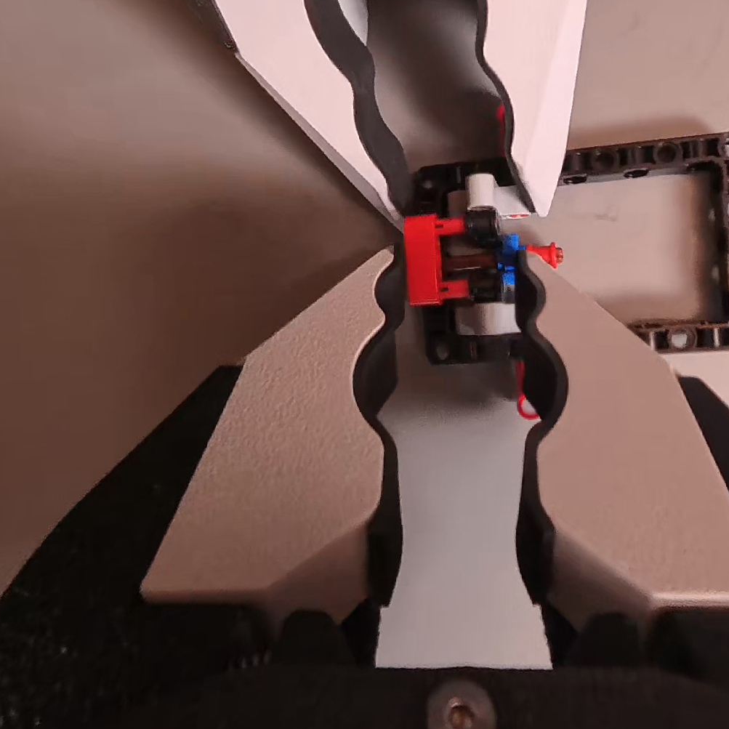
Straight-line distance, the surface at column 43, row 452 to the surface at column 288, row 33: 0.163 m.
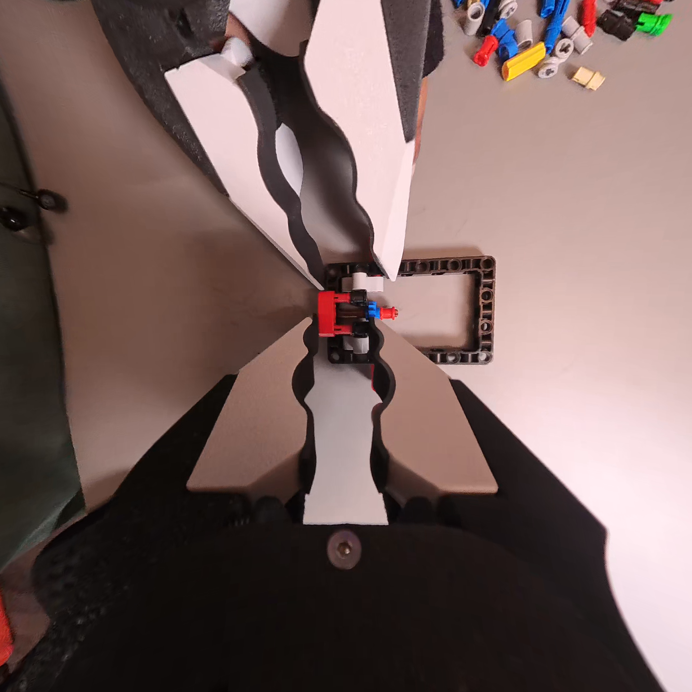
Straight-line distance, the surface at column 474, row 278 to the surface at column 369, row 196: 0.078 m.
